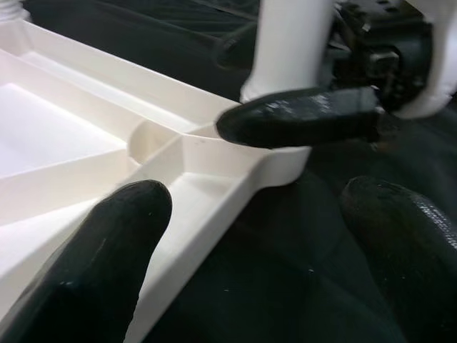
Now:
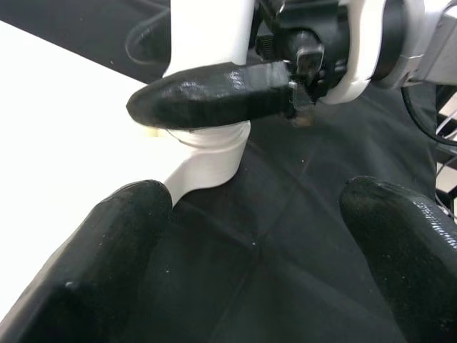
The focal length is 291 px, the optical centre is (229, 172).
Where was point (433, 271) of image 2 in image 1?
on the gripper
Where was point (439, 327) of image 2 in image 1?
on the gripper
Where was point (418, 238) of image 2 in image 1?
on the gripper
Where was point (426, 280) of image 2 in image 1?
on the gripper
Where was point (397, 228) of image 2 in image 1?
on the gripper
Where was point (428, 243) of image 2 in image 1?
on the gripper
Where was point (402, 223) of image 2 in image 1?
on the gripper
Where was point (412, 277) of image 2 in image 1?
on the gripper
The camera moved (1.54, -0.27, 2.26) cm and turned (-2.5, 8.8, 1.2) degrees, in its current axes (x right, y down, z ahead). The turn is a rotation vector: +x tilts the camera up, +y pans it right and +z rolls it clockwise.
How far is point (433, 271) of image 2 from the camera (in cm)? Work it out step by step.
In image 1: it moves with the camera, so can't triangulate
Estimated depth ~ 5.9 cm
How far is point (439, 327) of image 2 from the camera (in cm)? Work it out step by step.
In image 1: it moves with the camera, so can't triangulate
Estimated depth ~ 5.9 cm
